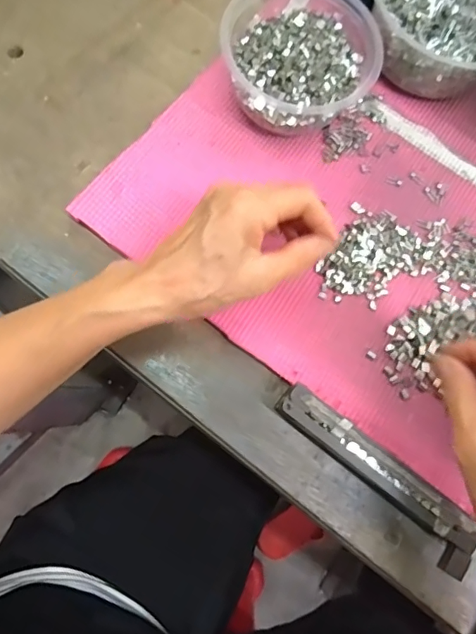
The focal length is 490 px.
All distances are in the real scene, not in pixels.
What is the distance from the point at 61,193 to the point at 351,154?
0.23 m

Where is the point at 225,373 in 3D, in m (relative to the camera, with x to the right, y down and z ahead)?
(-0.010, 0.041, 0.359)

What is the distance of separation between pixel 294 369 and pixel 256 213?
4.87 inches

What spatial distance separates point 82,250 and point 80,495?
0.30m

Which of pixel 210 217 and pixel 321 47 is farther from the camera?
pixel 321 47

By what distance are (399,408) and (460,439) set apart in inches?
3.19

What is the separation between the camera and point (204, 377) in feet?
1.17

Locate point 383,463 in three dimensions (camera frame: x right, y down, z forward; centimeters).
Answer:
(9.4, 9.5, 32.2)

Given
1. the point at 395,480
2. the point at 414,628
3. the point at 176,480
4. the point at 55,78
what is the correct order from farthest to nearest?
the point at 176,480 > the point at 414,628 > the point at 55,78 > the point at 395,480

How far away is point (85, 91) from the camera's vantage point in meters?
0.40

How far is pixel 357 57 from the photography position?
14.59 inches

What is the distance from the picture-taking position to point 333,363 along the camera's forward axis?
35.5 centimetres

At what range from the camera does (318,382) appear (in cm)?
35.1

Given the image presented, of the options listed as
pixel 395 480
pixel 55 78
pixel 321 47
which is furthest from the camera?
pixel 55 78

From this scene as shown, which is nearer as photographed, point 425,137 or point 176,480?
point 425,137

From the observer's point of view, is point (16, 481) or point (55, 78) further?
point (16, 481)

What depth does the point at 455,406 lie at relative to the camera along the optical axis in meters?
0.28

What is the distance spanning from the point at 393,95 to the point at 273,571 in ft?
2.95

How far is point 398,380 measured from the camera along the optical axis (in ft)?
1.16

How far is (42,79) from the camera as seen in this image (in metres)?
0.40

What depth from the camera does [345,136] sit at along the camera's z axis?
0.40 meters

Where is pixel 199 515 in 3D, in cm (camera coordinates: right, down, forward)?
(-4.6, 23.3, 58.1)

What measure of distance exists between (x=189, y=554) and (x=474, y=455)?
40.8cm
